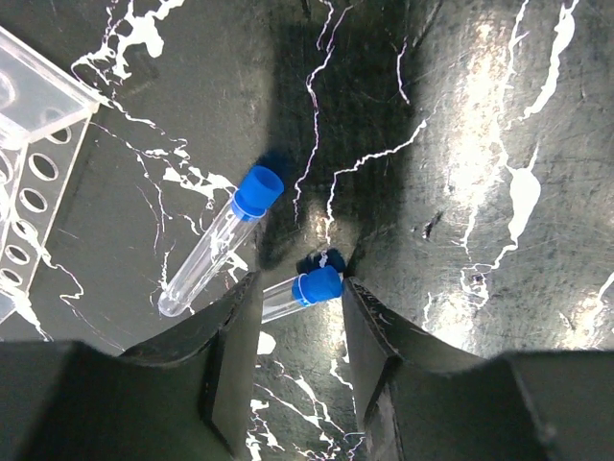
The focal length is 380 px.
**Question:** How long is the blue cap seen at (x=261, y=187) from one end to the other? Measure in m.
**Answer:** 0.020 meters.

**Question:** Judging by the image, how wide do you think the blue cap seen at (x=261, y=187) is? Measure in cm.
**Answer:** 1.2 centimeters.

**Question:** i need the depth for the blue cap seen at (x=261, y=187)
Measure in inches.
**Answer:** 4.8 inches.

